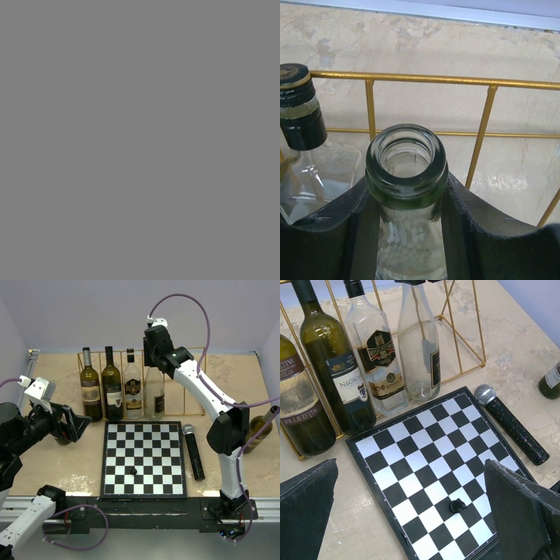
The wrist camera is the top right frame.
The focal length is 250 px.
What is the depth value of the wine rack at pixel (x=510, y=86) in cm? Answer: 16.9
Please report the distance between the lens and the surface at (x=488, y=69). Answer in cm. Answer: 38.6
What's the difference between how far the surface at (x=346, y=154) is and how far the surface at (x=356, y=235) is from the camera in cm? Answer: 12.3
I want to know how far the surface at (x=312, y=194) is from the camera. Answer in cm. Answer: 19.3
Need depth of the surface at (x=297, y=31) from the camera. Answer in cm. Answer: 39.3
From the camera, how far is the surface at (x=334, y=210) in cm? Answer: 8.7
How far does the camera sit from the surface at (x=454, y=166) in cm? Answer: 36.8
